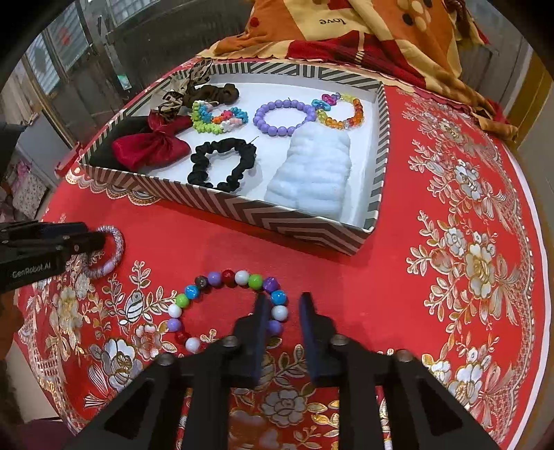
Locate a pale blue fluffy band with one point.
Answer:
(315, 172)

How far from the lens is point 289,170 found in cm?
12.5

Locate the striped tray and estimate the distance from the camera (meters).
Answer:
[277,216], 0.120 meters

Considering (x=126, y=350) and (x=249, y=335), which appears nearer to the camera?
(x=249, y=335)

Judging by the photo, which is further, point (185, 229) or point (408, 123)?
point (408, 123)

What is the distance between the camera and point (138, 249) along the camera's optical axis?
0.15 metres

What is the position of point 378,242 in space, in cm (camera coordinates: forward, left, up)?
(14.2, -7.2, 0.3)

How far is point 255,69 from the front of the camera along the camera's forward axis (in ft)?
0.73

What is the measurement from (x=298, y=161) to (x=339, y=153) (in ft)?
0.09

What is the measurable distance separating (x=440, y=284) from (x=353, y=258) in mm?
76

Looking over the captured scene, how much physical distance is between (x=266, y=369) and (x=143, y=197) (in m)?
0.18

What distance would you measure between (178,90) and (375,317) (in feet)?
1.11

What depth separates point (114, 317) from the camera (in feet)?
0.42

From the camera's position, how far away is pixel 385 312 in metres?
0.12

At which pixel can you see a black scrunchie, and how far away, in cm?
(221, 164), 17.4 cm

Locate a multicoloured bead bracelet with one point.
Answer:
(225, 278)

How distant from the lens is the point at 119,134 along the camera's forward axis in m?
0.16

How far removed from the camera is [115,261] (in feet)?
0.46

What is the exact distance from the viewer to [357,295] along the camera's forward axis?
12.8cm

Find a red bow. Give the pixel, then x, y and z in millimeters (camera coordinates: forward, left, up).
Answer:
(149, 147), at (164, 127, 96)

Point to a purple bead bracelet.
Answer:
(280, 115)

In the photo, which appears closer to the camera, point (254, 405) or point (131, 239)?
point (254, 405)

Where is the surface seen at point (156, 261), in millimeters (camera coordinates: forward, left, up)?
(144, 94, -12)
